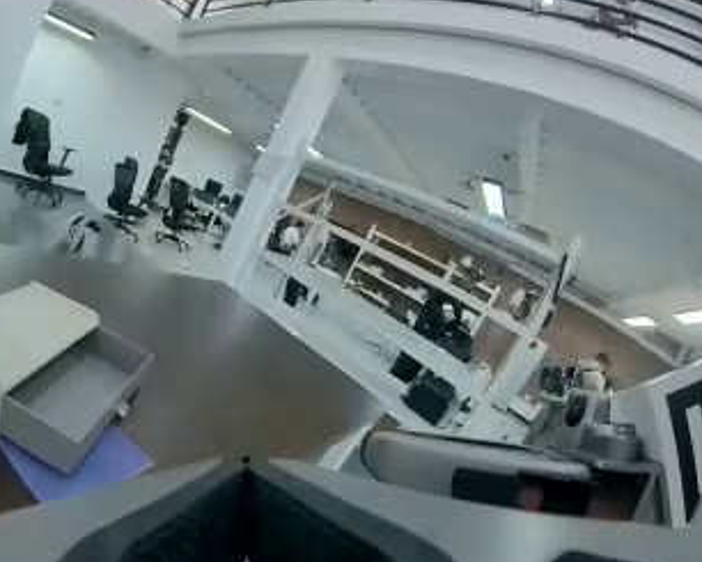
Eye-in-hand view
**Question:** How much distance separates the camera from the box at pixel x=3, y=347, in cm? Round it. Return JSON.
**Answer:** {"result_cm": 27}

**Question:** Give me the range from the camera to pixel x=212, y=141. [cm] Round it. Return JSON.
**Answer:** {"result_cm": 572}

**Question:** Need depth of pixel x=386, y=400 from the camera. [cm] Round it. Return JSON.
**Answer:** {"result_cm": 232}

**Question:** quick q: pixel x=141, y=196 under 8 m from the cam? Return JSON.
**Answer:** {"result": true}

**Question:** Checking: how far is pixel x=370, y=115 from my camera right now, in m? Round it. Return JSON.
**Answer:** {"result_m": 4.29}

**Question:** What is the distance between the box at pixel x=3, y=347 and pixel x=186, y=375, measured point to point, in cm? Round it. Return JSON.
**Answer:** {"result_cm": 36}

